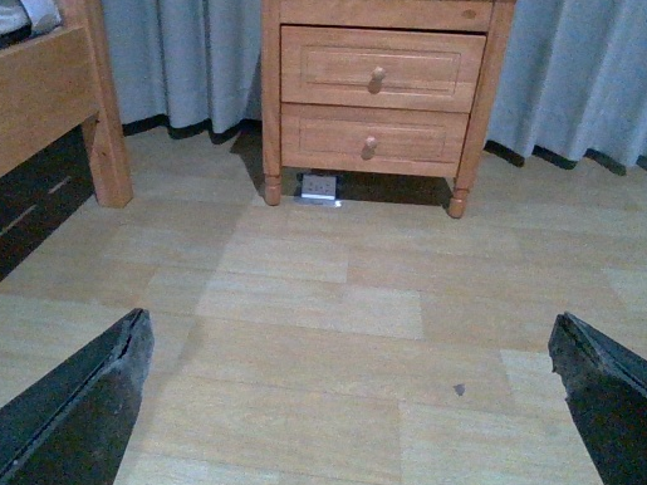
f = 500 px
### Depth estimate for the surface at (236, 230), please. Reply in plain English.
The surface at (236, 230) appears at a camera distance of 105.3 centimeters.

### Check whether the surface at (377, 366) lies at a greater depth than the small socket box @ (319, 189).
nope

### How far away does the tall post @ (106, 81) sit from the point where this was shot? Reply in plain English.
The camera is separated from the tall post @ (106, 81) by 91.6 centimeters.

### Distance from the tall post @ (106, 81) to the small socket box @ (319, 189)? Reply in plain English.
Measured in 3D, the distance from the small socket box @ (319, 189) to the tall post @ (106, 81) is 49.5 centimeters.

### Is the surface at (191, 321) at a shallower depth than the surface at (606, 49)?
yep

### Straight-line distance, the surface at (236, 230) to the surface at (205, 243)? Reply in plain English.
The distance from the surface at (236, 230) to the surface at (205, 243) is 7.4 centimeters.

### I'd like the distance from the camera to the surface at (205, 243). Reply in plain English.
The z-distance from the camera to the surface at (205, 243) is 101.5 centimeters.

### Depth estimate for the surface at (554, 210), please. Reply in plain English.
The photo places the surface at (554, 210) at a depth of 116.3 centimeters.

